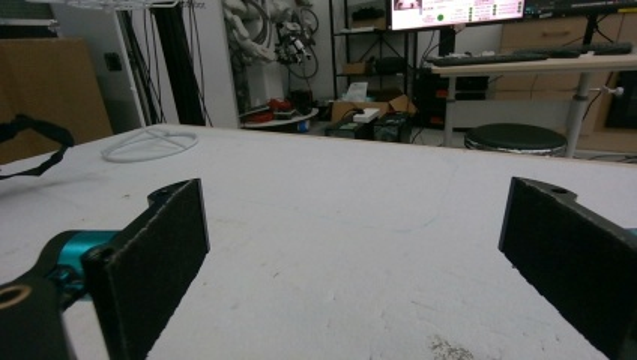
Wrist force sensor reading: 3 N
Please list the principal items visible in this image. Gripper jaws, white table, coiled cable, stool, monitor, shelving, cardboard boxes
How far away from the viewer does the point at (33, 147) sit (meters)? 1.2 m
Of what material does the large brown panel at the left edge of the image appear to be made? Apparently cardboard
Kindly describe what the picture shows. The picture shows two dark gripper jaws open above a mostly empty white tabletop, with a cluttered workshop or laboratory in the background.
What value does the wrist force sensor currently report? The wrist force sensor reports a value of 3 N.
